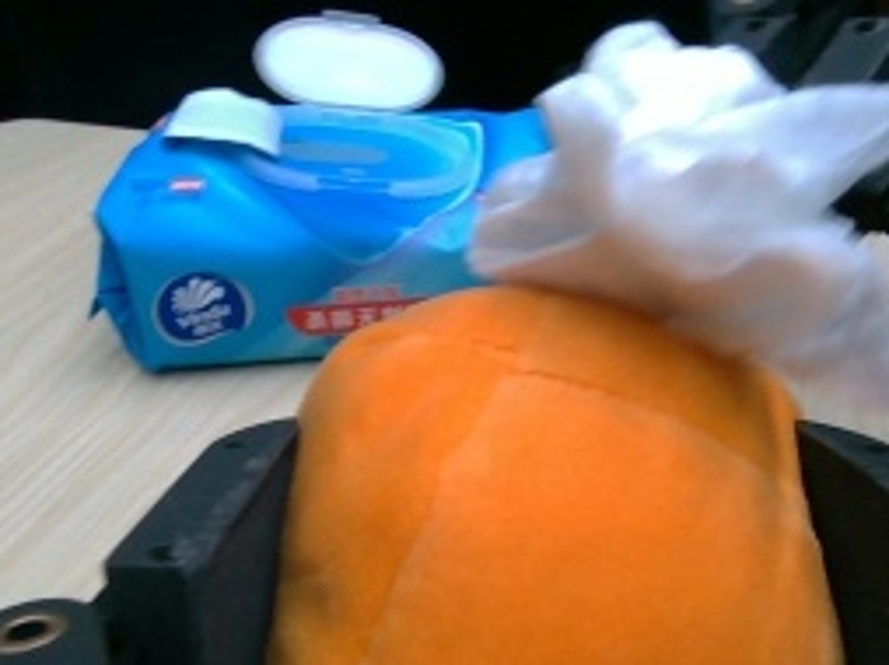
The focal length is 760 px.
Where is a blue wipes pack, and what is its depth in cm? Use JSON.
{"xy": [288, 211], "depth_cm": 28.1}
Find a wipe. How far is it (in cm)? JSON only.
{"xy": [670, 218], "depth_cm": 7.8}
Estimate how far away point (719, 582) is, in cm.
7.6
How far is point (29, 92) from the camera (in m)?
1.22
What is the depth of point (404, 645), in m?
0.07
